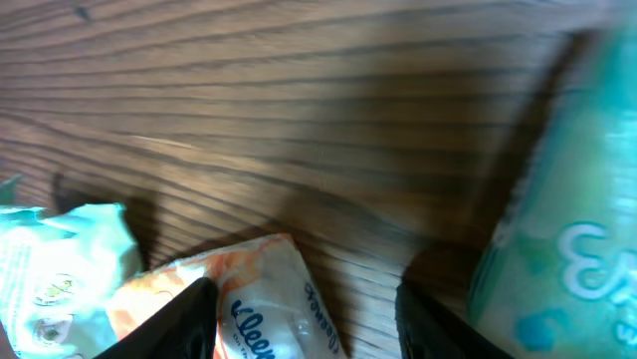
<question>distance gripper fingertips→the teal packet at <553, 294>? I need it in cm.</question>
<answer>~5.8cm</answer>
